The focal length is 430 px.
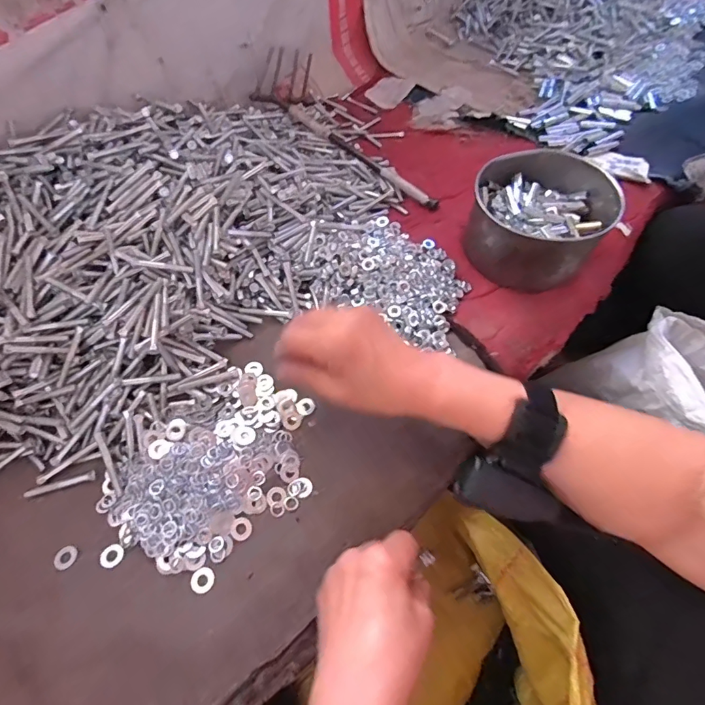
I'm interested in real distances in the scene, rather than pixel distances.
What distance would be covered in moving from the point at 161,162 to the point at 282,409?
0.982 feet

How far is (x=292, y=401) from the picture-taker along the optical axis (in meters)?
0.404

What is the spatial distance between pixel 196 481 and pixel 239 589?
8.7 cm

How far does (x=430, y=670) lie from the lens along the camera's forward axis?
1.354 ft

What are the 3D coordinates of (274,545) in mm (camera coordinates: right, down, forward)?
(-63, 152, 342)

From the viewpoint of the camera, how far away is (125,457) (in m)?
0.365

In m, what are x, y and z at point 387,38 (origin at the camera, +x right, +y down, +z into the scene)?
(0.058, -0.542, 0.733)

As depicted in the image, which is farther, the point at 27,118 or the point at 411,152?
the point at 411,152

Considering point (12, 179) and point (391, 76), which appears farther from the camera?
point (391, 76)

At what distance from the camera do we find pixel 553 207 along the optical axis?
1.618 feet

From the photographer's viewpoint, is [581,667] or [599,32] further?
[599,32]

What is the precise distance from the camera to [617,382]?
21.49 inches

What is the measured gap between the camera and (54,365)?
1.287 feet

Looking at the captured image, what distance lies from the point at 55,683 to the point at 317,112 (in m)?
0.705

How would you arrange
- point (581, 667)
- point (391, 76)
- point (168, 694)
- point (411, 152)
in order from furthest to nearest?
point (391, 76) > point (411, 152) > point (581, 667) > point (168, 694)

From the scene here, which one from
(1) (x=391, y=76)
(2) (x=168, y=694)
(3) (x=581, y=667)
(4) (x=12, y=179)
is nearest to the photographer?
(2) (x=168, y=694)

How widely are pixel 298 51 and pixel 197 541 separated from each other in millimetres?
662

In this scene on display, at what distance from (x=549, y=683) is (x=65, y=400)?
48.1 centimetres

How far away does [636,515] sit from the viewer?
32.7 cm

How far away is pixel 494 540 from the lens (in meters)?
0.405

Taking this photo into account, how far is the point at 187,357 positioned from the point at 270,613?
228 mm

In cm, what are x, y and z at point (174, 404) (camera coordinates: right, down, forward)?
(-16.8, 4.8, 39.2)

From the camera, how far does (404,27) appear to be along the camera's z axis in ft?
2.513
